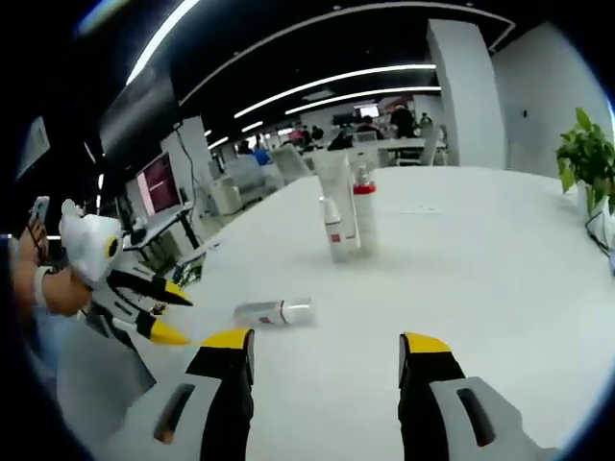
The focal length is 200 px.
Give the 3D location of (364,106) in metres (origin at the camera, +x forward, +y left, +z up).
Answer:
(4.046, -1.066, 3.266)

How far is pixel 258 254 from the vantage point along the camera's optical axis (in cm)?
47.7

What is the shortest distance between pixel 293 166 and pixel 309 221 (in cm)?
154.7

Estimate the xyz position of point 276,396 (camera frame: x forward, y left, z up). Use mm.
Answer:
(176, 50, -175)

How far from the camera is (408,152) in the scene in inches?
83.38

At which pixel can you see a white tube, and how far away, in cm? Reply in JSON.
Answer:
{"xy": [338, 181], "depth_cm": 32.8}

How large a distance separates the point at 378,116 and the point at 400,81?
130.6 centimetres

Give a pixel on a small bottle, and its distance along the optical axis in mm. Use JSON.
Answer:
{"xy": [333, 230], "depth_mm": 339}

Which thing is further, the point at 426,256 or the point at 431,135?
the point at 431,135

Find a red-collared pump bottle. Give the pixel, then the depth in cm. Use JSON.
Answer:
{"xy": [364, 216], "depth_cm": 33.6}

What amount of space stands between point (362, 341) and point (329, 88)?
18.895 feet

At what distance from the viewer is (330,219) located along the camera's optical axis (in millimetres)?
332

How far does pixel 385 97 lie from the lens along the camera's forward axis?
4.19 m

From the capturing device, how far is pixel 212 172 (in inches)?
136.95

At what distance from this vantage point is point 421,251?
0.34m

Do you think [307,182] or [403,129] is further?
[403,129]

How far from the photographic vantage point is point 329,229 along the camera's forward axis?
0.34 metres

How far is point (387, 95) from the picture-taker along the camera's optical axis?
414.8 centimetres

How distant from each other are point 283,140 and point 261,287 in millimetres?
5458

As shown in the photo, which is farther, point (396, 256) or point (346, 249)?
point (346, 249)
